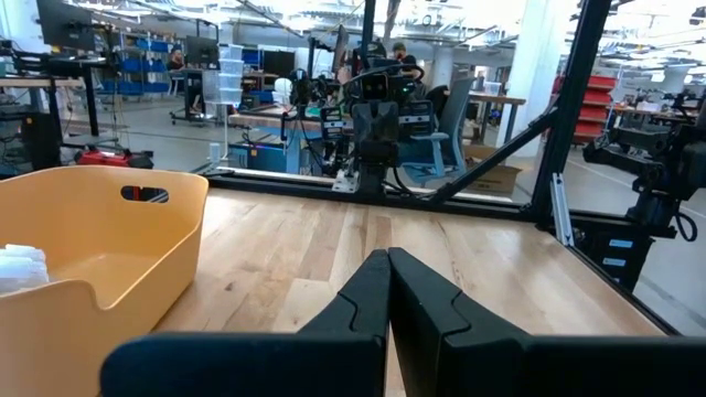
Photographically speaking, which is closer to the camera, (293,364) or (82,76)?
(293,364)

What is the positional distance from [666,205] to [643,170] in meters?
0.09

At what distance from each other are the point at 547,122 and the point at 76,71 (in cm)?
430.8

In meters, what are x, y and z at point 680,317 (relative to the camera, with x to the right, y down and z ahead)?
(1.565, 0.559, 1.704)

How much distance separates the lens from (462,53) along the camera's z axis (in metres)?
4.63

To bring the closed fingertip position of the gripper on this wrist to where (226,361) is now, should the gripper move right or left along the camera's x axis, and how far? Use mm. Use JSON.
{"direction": "left", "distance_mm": 23}

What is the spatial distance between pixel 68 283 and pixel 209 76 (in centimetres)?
484.6

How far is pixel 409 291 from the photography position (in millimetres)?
81

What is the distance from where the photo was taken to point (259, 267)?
0.48 m

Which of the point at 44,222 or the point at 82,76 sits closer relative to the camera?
the point at 44,222

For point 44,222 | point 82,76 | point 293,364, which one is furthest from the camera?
point 82,76

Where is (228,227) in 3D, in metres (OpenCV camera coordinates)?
(-0.208, 0.044, 0.587)

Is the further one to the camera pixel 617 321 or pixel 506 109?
pixel 506 109

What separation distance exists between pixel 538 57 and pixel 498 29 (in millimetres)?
741

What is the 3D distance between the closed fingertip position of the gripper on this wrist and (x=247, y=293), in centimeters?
34.9

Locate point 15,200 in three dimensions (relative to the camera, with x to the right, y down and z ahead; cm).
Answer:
(-34.7, -0.1, 36.1)

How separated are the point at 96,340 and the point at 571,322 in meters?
0.47

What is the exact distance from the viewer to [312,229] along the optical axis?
0.60 meters

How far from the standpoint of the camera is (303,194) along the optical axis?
2.507 ft

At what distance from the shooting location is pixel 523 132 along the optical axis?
705 millimetres

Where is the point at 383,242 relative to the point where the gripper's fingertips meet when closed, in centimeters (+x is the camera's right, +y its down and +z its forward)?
(3.6, 4.8, 47.5)

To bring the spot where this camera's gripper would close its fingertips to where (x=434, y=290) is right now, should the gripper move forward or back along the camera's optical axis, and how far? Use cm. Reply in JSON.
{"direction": "back", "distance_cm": 3.5}

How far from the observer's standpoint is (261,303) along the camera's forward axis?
0.40m

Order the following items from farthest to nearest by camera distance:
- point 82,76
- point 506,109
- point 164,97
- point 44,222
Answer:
point 164,97, point 506,109, point 82,76, point 44,222

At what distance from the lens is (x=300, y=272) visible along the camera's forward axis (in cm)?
47.3

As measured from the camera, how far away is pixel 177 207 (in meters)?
0.46

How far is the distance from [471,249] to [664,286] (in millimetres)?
2113
